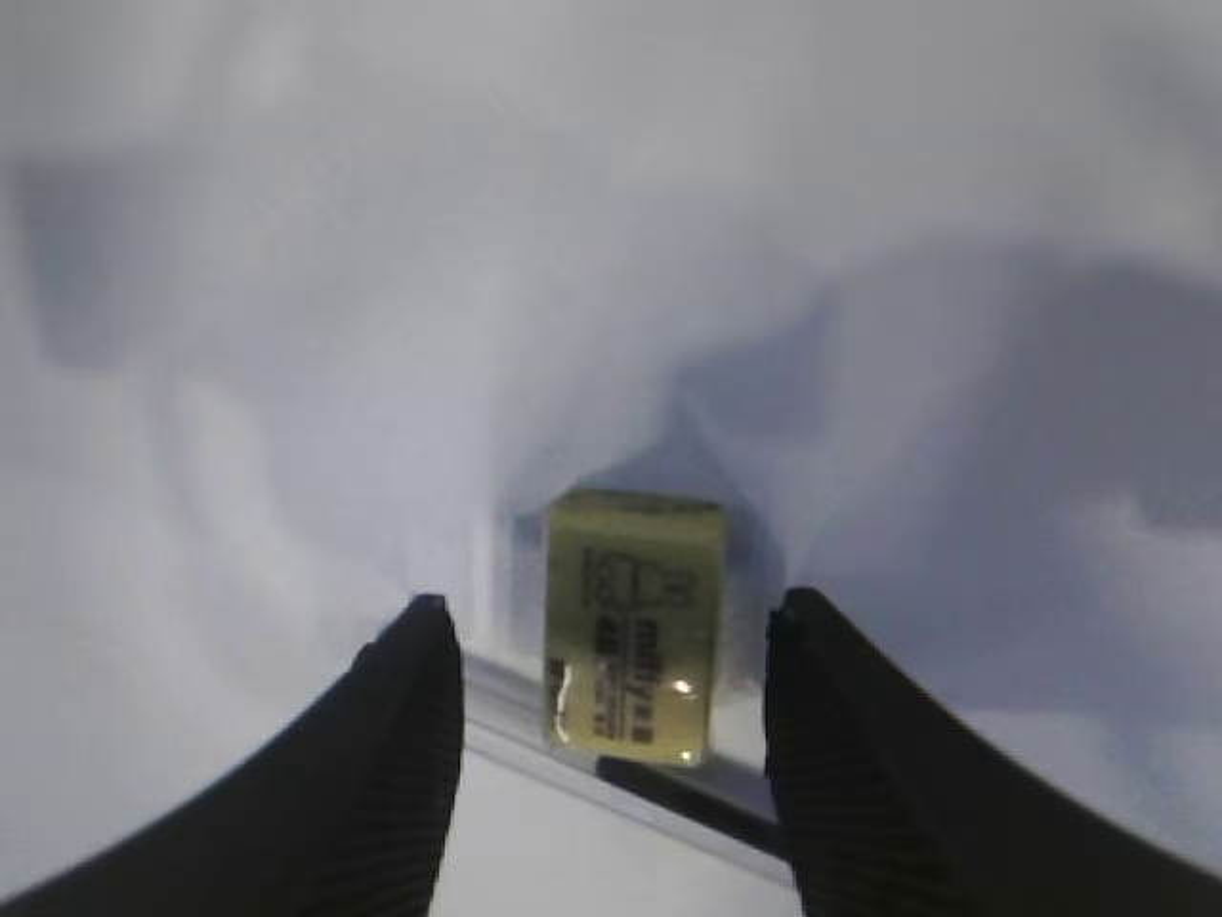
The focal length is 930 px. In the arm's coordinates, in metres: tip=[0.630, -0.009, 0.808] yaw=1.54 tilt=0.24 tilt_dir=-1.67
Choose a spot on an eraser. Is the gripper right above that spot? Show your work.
Eraser: at (634, 629)
Spot straight below the gripper: (606, 618)
Gap right in the picture ≈ 0.005 m
Gap up in the picture ≈ 0.001 m
Picture right, in the arm's axes = (cos(yaw), sin(yaw)) = (cos(1.54), sin(1.54)) = (0.031, 1.000)
Picture up, in the arm's axes = (-sin(yaw), cos(yaw)) = (-1.000, 0.031)
Move = gap right · picture right + gap up · picture up = 0.005 · (0.031, 1.000) + 0.001 · (-1.000, 0.031) = (-0.001, 0.005) m
Goal = tip + move = (0.630, -0.009) + (-0.001, 0.005) = (0.629, -0.004) m
Length of the move = √((-0.001)² + 0.005²) = 0.005 m
Lined up (within 0.02 m)? 0.005 < 0.02, so yes
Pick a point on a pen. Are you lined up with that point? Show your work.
Pen: at (669, 786)
Spot straight below the gripper: (606, 618)
Gap right in the picture ≈ 0.009 m
Gap up in the picture ≈ -0.030 m
Picture right, in the arm's axes = (cos(yaw), sin(yaw)) = (cos(1.54), sin(1.54)) = (0.031, 1.000)
Picture up, in the arm's axes = (-sin(yaw), cos(yaw)) = (-1.000, 0.031)
Move = gap right · picture right + gap up · picture up = 0.009 · (0.031, 1.000) + (-0.030) · (-1.000, 0.031) = (0.030, 0.008) m
Goal = tip + move = (0.630, -0.009) + (0.030, 0.008) = (0.660, -0.001) m
Length of the move = √(0.030² + 0.008²) = 0.031 m
Lined up (within 0.02 m)? 0.031 ≥ 0.02, so no
